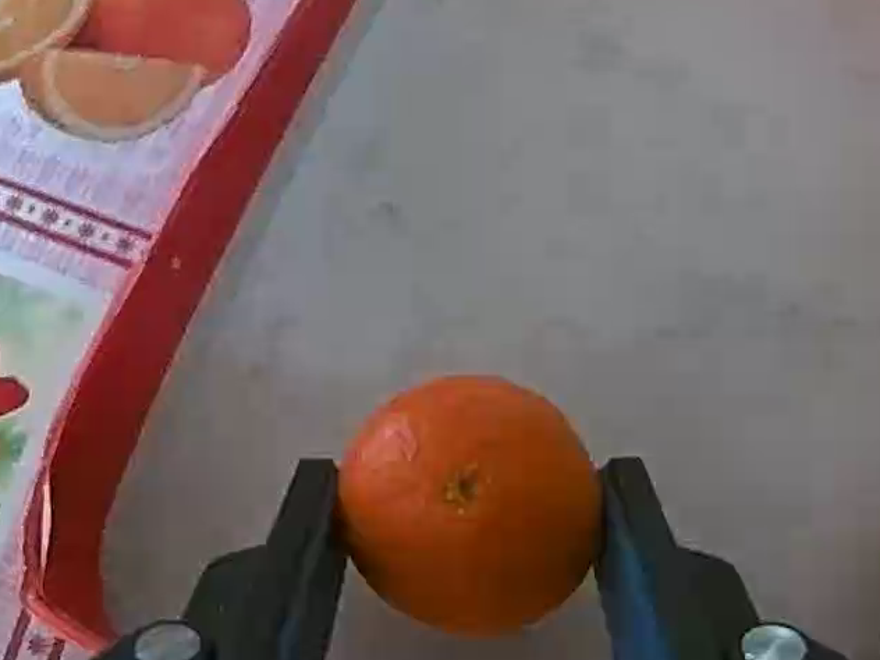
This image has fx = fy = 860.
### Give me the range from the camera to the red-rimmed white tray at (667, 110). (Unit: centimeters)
around 20.8 cm

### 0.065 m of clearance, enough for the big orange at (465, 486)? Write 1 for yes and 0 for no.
1

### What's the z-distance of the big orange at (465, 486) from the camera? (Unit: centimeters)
around 10.0 cm

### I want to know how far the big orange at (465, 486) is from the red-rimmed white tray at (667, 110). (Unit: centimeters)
around 13.6 cm

